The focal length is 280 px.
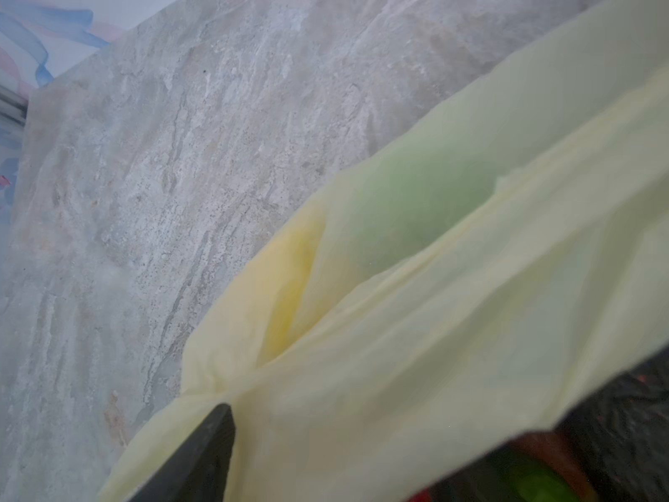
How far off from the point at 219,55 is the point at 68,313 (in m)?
0.266

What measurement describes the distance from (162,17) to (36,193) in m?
0.237

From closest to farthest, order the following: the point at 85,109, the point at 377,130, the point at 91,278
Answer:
the point at 377,130 < the point at 91,278 < the point at 85,109

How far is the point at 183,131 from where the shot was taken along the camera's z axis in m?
0.257

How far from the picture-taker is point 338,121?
204 millimetres

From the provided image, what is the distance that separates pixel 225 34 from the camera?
0.265 m

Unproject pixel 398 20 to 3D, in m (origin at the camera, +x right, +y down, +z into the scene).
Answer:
(0.046, -0.154, 0.204)

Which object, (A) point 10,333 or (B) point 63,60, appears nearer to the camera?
(A) point 10,333

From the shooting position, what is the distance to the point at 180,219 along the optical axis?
0.235 metres

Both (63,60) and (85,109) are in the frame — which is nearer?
(85,109)

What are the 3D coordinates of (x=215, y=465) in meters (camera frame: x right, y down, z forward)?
(-0.032, 0.054, 0.074)

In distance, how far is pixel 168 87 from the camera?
0.911 ft

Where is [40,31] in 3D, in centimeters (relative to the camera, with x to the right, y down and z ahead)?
(-35.8, -25.0, 34.0)

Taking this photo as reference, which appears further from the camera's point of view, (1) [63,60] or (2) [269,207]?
(1) [63,60]

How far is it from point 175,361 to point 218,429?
0.523ft

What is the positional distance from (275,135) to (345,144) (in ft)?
0.198

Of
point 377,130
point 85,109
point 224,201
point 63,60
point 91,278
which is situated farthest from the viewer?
point 63,60

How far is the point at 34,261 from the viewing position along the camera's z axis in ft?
0.966

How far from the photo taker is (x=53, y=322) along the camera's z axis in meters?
0.264

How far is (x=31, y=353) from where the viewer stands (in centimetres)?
26.5

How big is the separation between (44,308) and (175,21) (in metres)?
0.305

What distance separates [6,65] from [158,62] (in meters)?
0.268

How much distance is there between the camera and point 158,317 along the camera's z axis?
22.2 cm
